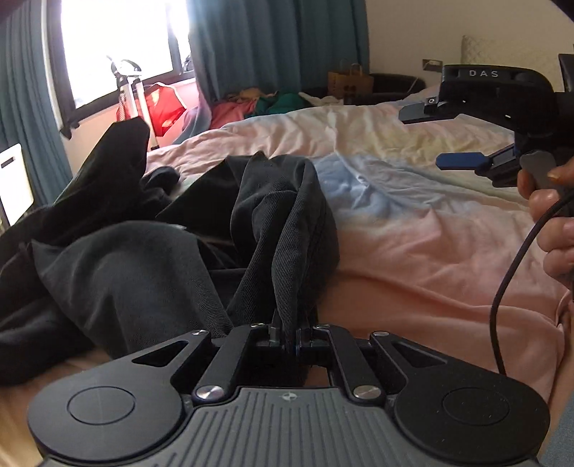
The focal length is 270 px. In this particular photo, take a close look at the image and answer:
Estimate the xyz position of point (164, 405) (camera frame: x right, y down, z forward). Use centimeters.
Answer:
(-3.0, 3.7, 5.2)

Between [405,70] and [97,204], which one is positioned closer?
[97,204]

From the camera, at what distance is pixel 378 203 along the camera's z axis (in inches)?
13.38

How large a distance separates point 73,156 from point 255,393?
1.98 meters

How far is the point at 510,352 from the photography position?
15.7 cm

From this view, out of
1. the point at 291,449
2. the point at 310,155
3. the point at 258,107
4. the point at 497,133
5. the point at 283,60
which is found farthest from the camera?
the point at 283,60

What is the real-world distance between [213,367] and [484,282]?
0.844 feet

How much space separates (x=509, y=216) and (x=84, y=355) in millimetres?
549

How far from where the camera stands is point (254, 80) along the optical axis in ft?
5.02

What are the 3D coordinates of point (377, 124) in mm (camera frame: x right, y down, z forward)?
(259, -378, 707)

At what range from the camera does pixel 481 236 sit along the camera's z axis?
265 millimetres

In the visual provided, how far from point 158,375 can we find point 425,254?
0.26 m

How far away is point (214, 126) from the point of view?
131.5 centimetres

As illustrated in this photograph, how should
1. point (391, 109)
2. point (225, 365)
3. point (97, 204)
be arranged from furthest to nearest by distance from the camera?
point (391, 109) → point (97, 204) → point (225, 365)

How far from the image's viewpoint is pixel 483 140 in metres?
0.59

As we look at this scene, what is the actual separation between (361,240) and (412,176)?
210mm

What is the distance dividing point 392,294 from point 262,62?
1863 mm

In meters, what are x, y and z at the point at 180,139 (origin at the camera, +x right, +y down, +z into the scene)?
(-0.611, -0.620, 1.307)

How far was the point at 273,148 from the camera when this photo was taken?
570mm

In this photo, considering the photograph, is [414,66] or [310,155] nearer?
[310,155]

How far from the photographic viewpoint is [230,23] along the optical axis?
1.24 m

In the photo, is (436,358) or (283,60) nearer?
(436,358)

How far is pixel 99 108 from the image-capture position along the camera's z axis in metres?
1.25
